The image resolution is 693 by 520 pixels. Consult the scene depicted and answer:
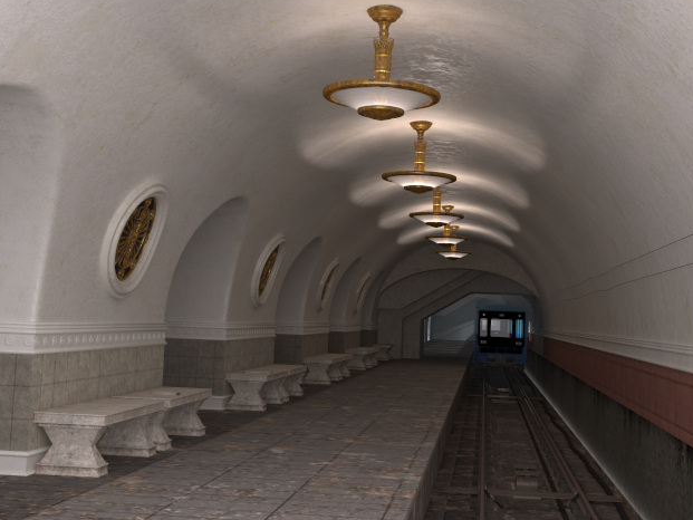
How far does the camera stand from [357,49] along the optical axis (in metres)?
9.61

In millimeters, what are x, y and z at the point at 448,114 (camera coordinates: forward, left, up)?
(12555, -1297, 1860)

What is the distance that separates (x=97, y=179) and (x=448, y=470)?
9196mm

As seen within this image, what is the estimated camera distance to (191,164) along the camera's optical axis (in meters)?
10.4

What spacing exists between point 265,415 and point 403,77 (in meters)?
5.20

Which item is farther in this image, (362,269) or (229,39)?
(362,269)

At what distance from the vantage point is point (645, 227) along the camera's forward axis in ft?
33.7

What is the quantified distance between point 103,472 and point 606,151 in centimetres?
564

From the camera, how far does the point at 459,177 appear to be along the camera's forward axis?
1813 centimetres

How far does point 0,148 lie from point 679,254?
601 centimetres

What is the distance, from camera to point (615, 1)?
6.31 meters

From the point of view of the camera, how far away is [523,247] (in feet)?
83.6

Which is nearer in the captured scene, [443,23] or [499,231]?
[443,23]

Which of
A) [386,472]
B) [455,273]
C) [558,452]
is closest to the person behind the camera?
[386,472]

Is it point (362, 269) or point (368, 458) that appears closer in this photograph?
point (368, 458)

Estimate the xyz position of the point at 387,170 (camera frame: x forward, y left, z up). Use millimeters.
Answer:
(16760, -703, 1527)

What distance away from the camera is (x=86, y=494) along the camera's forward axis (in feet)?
24.2

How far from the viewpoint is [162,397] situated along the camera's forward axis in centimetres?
991

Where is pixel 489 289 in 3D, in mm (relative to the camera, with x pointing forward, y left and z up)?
(34437, -4992, -1031)

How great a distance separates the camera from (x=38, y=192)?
8.00m

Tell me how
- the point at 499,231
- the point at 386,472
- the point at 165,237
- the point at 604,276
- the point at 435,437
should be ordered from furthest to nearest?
the point at 499,231 > the point at 604,276 > the point at 435,437 > the point at 165,237 > the point at 386,472

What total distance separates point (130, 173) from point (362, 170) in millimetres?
7243

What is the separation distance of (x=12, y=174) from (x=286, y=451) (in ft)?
12.9
